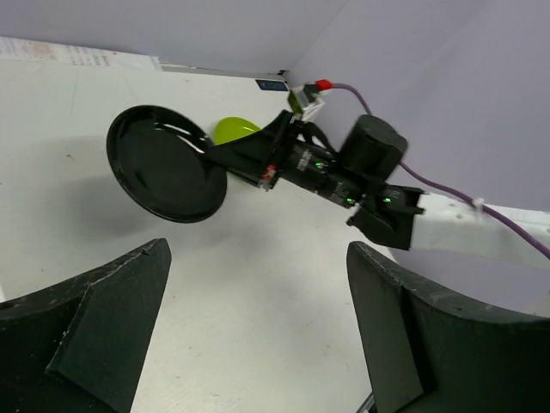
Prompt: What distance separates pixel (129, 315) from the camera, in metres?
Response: ~0.109 metres

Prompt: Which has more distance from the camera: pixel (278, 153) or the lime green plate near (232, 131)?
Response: the lime green plate near (232, 131)

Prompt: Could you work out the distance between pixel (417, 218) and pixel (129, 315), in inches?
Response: ~14.2 inches

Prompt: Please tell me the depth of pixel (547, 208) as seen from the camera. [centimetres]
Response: ~64.0 centimetres

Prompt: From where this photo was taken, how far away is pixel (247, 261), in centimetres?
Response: ~55.4 centimetres

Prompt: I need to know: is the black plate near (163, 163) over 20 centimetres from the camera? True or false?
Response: true

